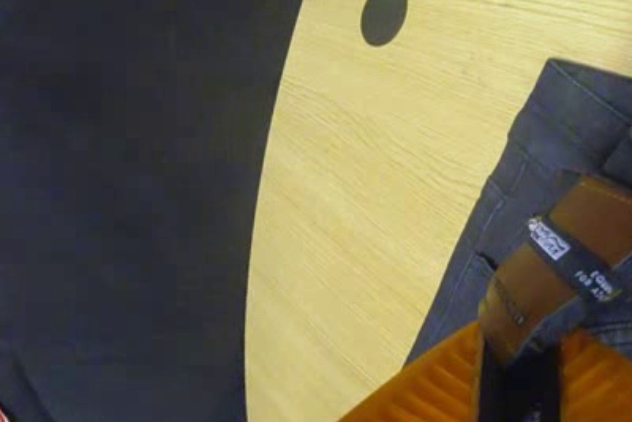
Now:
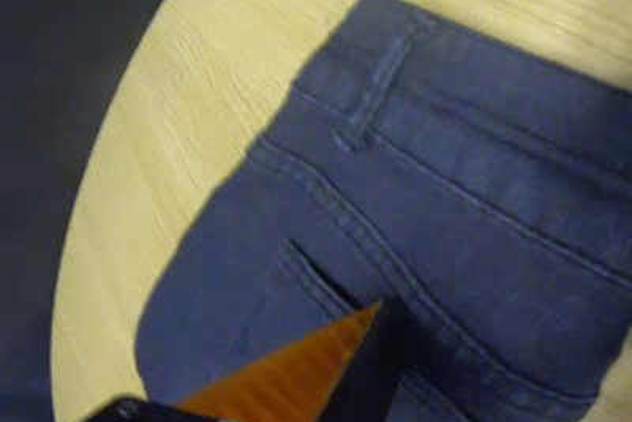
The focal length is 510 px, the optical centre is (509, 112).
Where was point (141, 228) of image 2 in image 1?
[334, 277]
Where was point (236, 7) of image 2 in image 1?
[365, 74]
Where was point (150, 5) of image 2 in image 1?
[268, 85]
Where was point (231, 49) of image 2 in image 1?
[376, 109]
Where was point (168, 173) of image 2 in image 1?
[350, 224]
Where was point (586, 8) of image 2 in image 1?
out of view
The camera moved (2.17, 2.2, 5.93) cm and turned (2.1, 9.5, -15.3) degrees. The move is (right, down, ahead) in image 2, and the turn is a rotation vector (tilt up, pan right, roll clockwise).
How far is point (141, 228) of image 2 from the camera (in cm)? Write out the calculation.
Match in image 1: (334, 277)
Lens distortion: too large to triangulate
Depth by eye ≈ 28.4 cm
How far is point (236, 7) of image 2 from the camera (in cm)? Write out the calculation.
Match in image 1: (365, 74)
Lens distortion: too large to triangulate
Depth by eye ≈ 30.1 cm
